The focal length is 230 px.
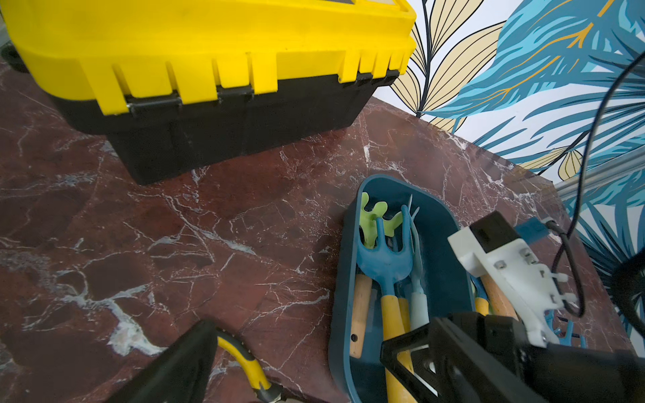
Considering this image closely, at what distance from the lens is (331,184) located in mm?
346

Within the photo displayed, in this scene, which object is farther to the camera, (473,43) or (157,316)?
(473,43)

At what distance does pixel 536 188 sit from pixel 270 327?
76.1cm

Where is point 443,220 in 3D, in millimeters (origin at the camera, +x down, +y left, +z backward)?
(26, -176, -327)

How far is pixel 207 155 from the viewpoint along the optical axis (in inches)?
10.29

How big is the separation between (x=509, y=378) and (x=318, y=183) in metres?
0.291

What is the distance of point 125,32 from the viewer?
0.126 m

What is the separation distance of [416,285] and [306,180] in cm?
19.4

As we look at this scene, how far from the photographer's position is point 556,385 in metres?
0.116

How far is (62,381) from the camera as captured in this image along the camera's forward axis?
169mm

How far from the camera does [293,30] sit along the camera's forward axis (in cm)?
18.5

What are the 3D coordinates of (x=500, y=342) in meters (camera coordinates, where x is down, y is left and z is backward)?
(0.073, -0.098, -0.124)

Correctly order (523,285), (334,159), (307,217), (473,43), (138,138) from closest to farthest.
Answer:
1. (523,285)
2. (138,138)
3. (307,217)
4. (334,159)
5. (473,43)

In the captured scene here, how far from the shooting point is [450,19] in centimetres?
38.1

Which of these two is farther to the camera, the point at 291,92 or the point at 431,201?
the point at 431,201

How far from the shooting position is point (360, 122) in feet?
1.445

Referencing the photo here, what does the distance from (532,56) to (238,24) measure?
0.531m

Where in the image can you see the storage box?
(340, 278)
